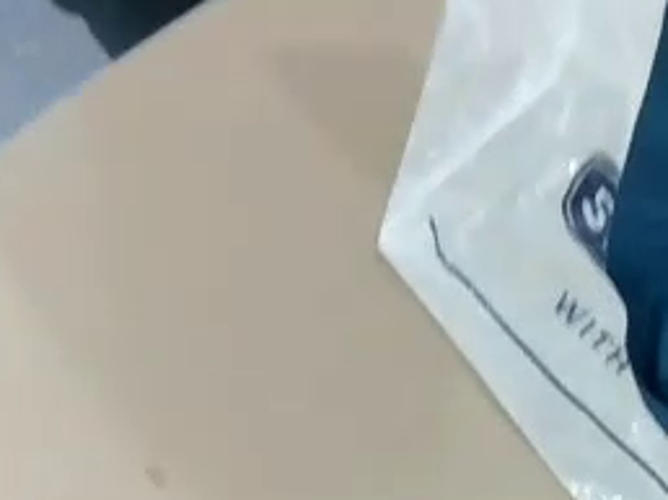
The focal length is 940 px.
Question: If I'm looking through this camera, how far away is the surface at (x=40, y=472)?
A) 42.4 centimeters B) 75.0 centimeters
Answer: A

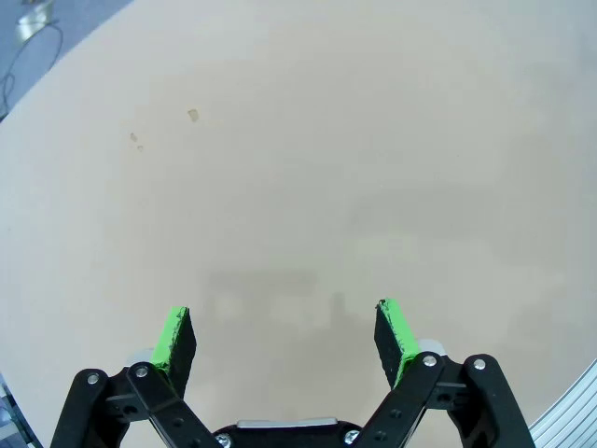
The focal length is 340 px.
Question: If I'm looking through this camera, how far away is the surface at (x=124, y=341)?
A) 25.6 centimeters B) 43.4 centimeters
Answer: A

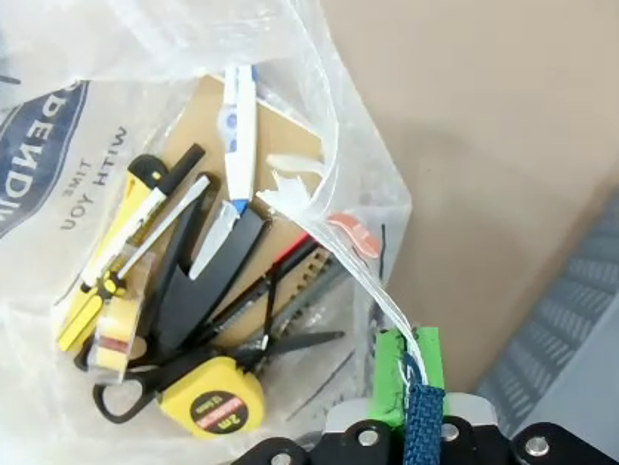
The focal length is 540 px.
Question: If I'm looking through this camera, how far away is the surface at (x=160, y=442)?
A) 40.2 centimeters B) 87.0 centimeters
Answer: A

